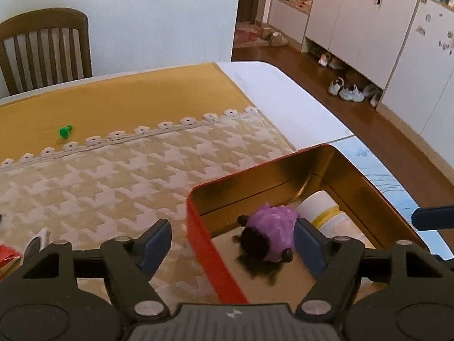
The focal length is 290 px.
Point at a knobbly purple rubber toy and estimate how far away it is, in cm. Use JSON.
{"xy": [266, 238], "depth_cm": 23.8}
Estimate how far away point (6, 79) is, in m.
0.855
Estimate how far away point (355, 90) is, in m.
1.979
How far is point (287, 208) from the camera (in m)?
0.262
